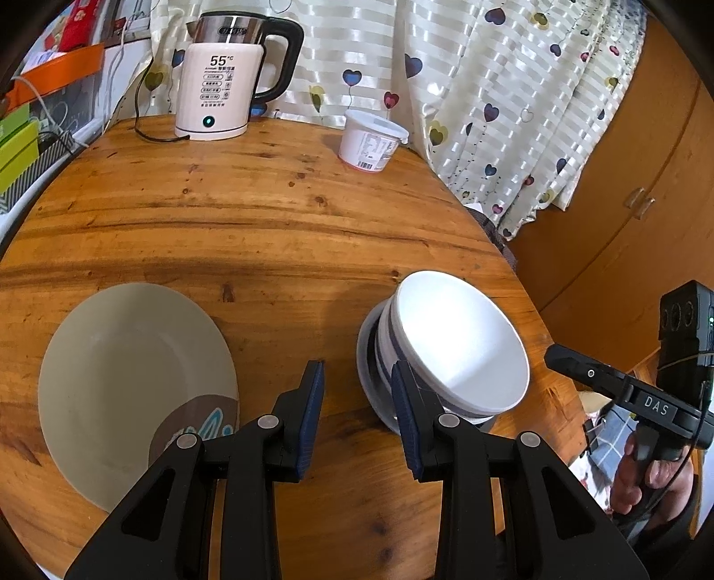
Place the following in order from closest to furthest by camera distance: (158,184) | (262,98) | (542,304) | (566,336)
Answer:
(158,184) → (262,98) → (566,336) → (542,304)

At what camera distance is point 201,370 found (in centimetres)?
13.8

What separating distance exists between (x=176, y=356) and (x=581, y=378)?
0.27 metres

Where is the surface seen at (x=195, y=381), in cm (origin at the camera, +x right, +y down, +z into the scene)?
(-9.2, 4.7, 13.5)

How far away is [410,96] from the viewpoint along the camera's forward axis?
514 mm

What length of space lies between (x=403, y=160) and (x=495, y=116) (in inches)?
17.68

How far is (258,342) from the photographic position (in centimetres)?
19.7

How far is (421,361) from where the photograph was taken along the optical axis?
0.13 metres

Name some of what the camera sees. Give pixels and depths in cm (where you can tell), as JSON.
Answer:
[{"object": "grey-beige plate", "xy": [134, 379], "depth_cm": 12.4}, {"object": "electric kettle", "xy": [219, 80]}, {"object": "lidded white tub", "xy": [371, 141], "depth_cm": 39.5}]

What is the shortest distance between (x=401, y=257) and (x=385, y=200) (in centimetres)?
12.7

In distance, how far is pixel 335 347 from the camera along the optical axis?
8.60 inches

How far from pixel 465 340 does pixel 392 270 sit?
140mm

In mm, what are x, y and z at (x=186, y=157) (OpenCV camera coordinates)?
(-251, -212, 312)

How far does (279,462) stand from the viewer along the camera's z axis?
0.219 feet

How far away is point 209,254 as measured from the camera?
0.748 ft

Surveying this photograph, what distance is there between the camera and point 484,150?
0.77 metres

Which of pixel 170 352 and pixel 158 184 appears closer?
pixel 170 352

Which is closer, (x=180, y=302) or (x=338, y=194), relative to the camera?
(x=180, y=302)
